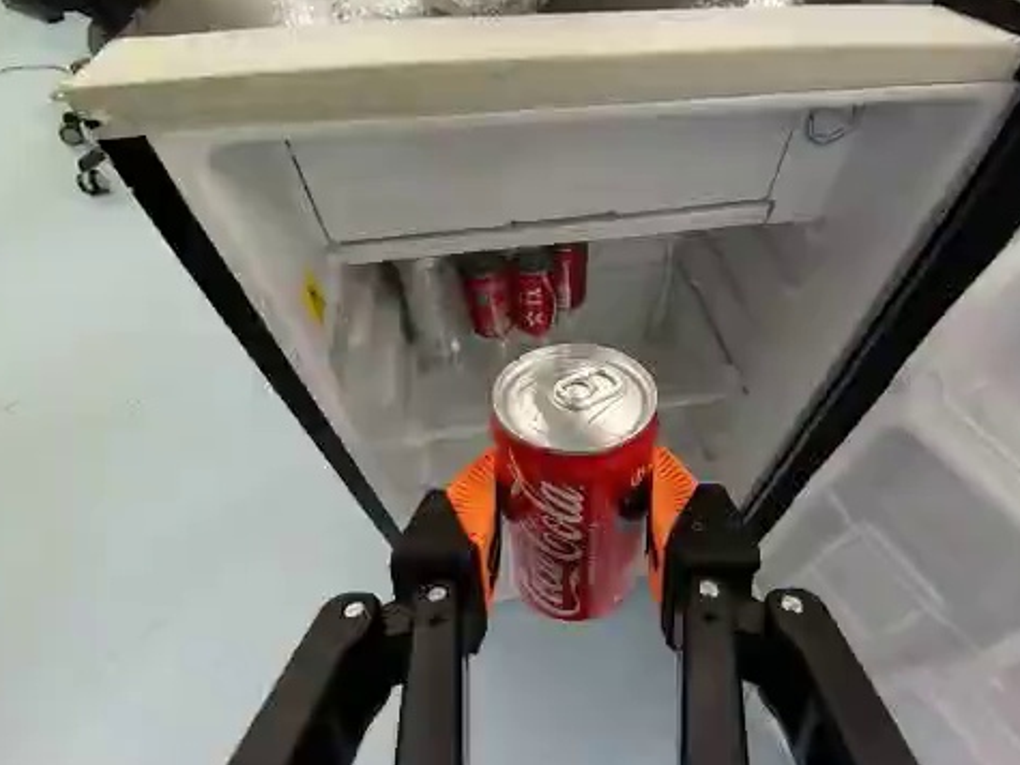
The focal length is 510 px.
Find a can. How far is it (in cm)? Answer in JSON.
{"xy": [570, 538], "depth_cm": 14.3}
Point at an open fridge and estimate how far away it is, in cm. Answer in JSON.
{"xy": [555, 61], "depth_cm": 21.6}
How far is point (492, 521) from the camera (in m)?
0.15
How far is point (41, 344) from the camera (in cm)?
112.6
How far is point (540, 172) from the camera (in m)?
0.35
